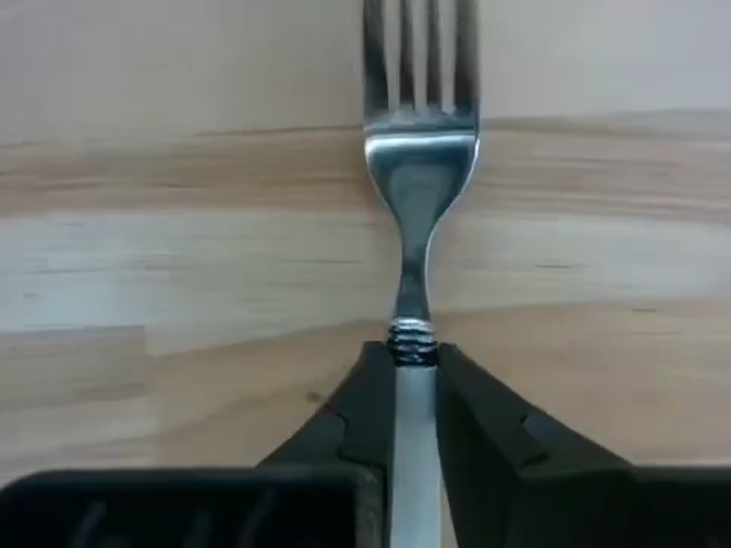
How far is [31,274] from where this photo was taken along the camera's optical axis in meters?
0.12

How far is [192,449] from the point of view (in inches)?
5.05

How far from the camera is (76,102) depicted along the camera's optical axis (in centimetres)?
11.3

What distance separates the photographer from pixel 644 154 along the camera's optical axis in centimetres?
11.7

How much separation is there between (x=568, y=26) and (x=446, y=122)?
3.6 cm

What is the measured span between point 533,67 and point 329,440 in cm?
9.6

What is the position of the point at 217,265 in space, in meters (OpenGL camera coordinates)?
(-0.036, 0.002, -0.120)

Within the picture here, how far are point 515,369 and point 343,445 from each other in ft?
0.25

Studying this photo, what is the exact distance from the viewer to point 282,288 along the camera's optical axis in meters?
0.12

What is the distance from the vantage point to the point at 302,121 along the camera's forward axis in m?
0.12

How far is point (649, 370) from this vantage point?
126 millimetres

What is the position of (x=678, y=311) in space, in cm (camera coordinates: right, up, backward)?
(7.9, -0.9, -12.3)

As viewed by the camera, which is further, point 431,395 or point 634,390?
point 634,390

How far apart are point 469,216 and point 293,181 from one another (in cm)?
4.3

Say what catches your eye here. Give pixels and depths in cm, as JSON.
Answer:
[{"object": "fork", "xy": [421, 169], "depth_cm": 11.0}]

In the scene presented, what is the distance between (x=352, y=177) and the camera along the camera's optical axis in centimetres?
11.7
